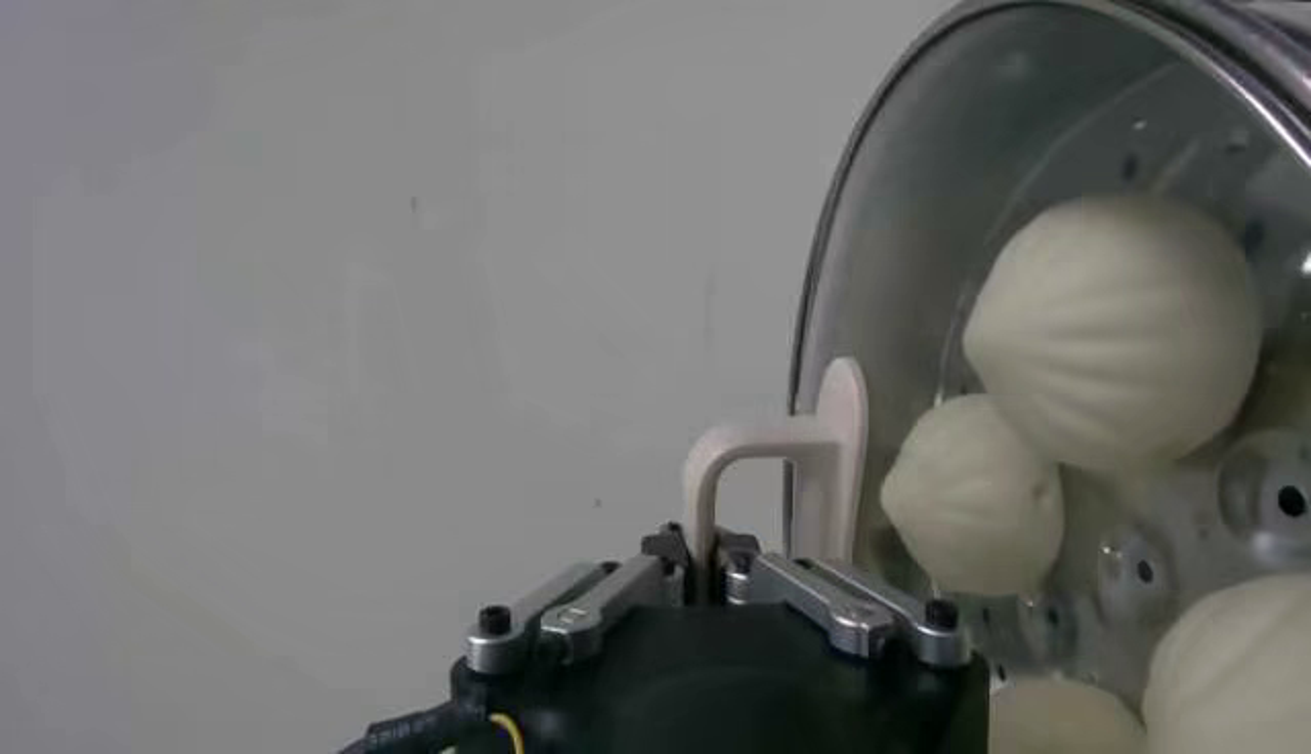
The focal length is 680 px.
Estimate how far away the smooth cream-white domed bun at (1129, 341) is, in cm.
17.2
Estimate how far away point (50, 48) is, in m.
0.47
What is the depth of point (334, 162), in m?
0.48
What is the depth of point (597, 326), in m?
0.51
